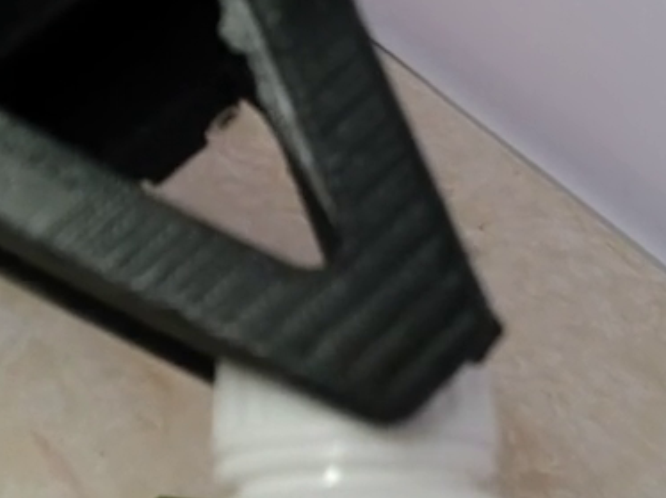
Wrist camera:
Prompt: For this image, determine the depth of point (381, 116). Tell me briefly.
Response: I'd estimate 0.08 m.

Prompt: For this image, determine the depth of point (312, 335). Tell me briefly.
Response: I'd estimate 0.08 m.

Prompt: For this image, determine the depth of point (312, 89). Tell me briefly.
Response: I'd estimate 0.08 m.

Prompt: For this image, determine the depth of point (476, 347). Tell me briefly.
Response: I'd estimate 0.08 m.

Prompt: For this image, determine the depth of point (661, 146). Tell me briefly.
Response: I'd estimate 0.61 m.

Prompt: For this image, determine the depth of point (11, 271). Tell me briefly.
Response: I'd estimate 0.13 m.

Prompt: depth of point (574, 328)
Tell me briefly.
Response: 0.51 m from the camera.

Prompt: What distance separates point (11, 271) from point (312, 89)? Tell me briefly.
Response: About 0.07 m apart.

